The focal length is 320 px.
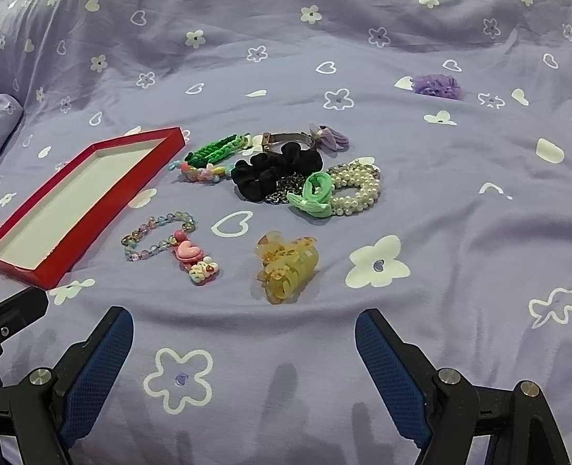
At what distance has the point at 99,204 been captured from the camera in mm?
298

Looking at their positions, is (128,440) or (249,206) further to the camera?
(249,206)

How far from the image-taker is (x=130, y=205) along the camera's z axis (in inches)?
13.10

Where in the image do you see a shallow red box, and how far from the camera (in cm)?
(71, 209), 36.9 cm

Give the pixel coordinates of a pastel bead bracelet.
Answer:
(157, 232)

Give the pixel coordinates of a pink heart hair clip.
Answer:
(193, 259)

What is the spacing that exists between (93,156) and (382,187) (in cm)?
48.7

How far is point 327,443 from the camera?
13.4 cm

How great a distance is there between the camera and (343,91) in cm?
41.7

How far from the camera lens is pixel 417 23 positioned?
1.563 feet

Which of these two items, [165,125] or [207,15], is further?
[207,15]

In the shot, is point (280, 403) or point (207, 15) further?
point (207, 15)

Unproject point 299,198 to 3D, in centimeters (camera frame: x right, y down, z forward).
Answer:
(1.1, -2.8, 26.8)

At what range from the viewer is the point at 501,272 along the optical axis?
0.185 m

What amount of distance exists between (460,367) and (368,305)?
2.66 inches

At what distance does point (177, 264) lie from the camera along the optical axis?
24.5 cm

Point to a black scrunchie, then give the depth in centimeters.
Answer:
[271,170], 29.5 centimeters

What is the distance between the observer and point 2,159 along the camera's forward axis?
1.883 ft

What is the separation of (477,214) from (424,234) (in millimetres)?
53

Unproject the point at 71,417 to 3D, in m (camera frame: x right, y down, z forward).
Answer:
(-0.051, 0.047, 0.056)

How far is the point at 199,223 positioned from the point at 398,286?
0.602 feet

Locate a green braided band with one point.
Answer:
(218, 149)
